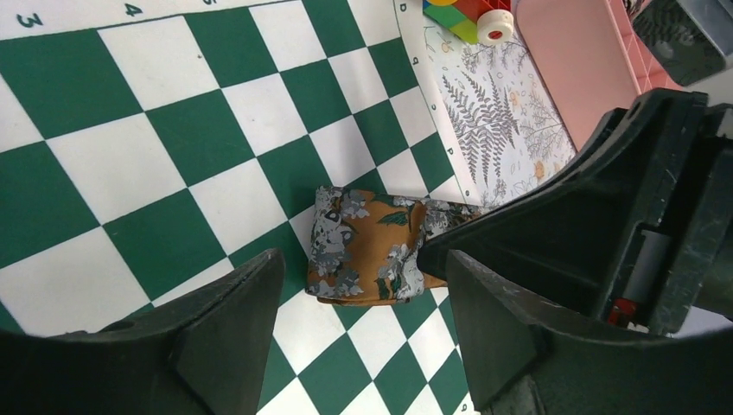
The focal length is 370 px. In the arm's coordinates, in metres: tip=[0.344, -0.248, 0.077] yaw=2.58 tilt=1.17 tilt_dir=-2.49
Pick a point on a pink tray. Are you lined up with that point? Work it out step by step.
Pink tray: at (599, 68)
Where the gripper would land if lowered vertically: (312, 260)
Error right in the picture ≈ 0.304 m
Error up in the picture ≈ 0.199 m
Picture right, in the arm's axes = (cos(yaw), sin(yaw)) = (cos(2.58), sin(2.58)) = (-0.846, 0.533)
Picture up, in the arm's axes = (-sin(yaw), cos(yaw)) = (-0.533, -0.846)
Move = error right * picture right + error up * picture up = 0.304 * (-0.846, 0.533) + 0.199 * (-0.533, -0.846) = (-0.363, -0.006) m
Goal = tip + move = (0.344, -0.248) + (-0.363, -0.006) = (-0.019, -0.254) m
Length of the move = sqrt((-0.363)^2 + (-0.006)^2) = 0.363 m
Lined up (within 0.02 m)? 0.363 >= 0.02, so no
